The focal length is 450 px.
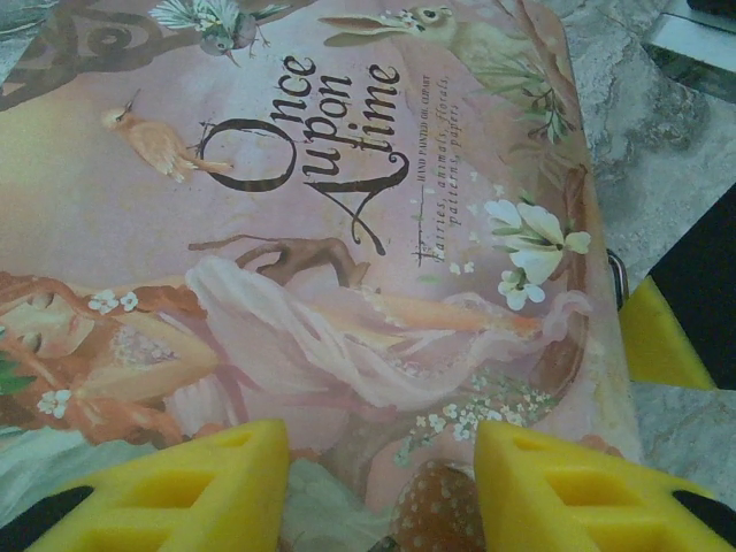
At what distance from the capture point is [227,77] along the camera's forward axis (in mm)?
138

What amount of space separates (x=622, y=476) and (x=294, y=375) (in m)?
0.066

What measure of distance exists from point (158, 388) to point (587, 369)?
0.104 metres

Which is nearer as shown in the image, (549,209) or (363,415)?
(363,415)

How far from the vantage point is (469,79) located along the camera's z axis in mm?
158

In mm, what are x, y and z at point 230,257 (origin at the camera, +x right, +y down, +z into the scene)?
(-36, -5, 112)

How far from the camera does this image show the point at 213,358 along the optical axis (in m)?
0.101

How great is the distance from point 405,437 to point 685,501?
0.177ft

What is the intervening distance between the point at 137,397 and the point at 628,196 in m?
0.278

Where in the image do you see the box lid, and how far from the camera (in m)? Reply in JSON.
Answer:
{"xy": [346, 230], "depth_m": 0.122}

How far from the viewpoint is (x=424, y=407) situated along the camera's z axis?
0.344 ft

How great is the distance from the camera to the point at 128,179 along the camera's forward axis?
0.117 metres

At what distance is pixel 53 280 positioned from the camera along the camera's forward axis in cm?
10.2

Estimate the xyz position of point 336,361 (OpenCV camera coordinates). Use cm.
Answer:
(-0.9, 2.0, 10.6)

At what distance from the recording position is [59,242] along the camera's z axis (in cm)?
10.6

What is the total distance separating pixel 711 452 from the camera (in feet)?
0.672

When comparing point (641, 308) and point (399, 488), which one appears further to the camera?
point (641, 308)

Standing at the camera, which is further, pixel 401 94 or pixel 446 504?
pixel 401 94
